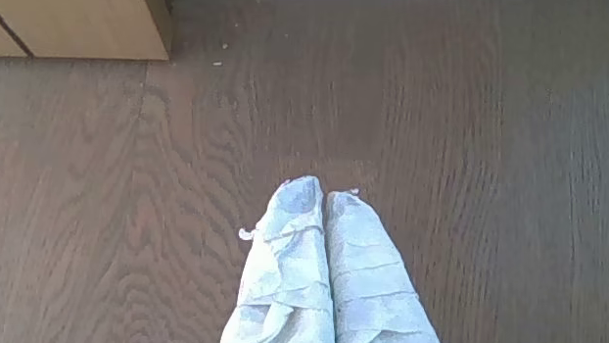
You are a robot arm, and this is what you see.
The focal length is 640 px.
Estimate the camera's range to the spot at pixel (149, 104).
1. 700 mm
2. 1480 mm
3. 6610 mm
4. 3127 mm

1. 700 mm

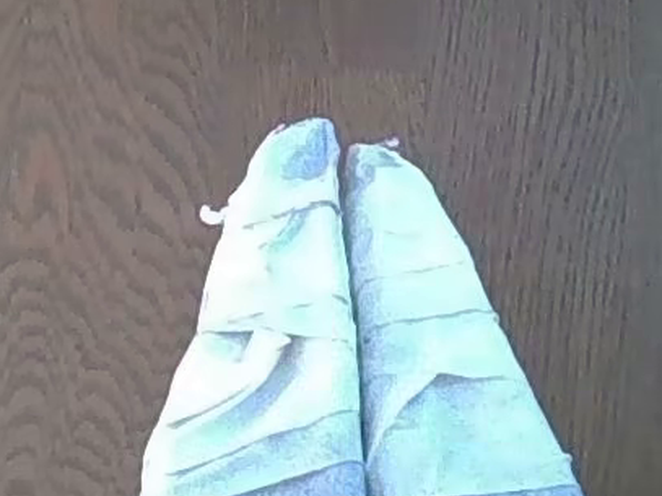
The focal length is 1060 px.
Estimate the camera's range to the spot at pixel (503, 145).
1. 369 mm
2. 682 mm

2. 682 mm

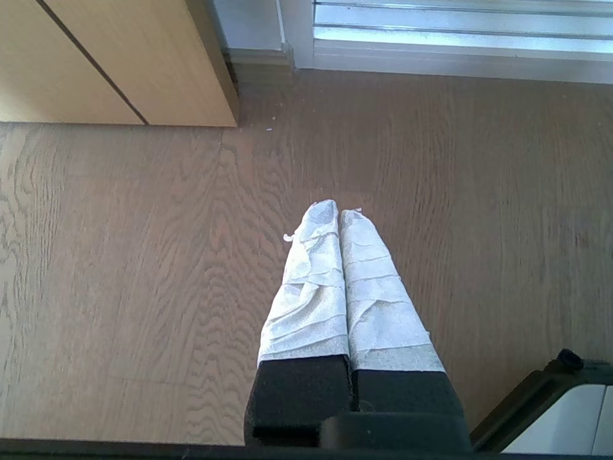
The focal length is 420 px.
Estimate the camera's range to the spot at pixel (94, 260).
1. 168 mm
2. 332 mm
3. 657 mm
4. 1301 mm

3. 657 mm

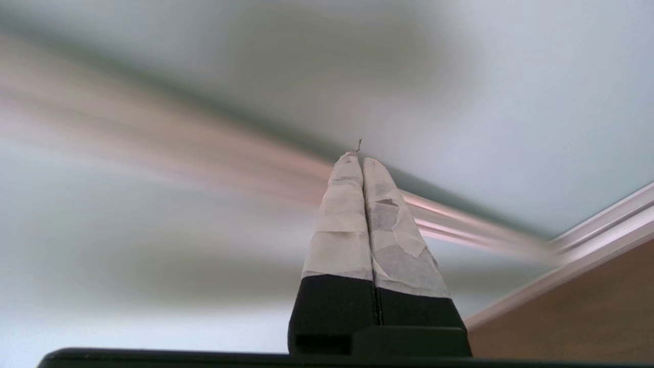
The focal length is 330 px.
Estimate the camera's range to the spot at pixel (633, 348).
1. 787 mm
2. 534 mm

2. 534 mm

